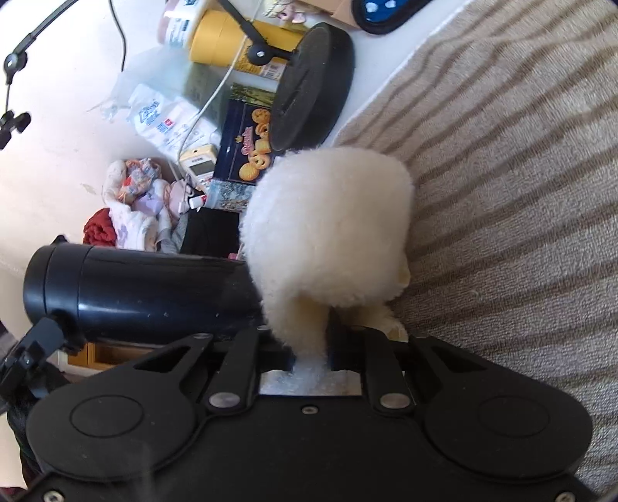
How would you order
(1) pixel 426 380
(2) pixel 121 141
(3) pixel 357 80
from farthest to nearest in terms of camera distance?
1. (2) pixel 121 141
2. (3) pixel 357 80
3. (1) pixel 426 380

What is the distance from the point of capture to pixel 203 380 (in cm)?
7.2

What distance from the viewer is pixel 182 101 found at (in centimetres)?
28.3

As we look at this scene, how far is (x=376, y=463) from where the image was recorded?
0.129 feet

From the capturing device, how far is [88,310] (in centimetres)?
11.3

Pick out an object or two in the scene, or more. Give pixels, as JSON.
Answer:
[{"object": "fluffy cloth", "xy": [328, 231]}]

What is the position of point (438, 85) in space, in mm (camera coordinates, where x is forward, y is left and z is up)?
(127, -69, 89)

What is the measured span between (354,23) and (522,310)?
0.259 meters

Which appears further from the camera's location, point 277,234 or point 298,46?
point 298,46

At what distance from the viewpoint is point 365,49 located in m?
0.200

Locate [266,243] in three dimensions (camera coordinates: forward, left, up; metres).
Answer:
(0.085, 0.013, 0.002)

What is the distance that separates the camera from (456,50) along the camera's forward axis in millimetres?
110

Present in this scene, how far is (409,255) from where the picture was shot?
14.2 centimetres

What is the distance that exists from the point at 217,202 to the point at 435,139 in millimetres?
351

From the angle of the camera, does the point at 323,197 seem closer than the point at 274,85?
Yes

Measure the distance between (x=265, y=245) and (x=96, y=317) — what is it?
0.353 ft

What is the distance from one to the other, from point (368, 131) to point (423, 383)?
0.549 feet

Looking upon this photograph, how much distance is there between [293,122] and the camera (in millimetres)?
254
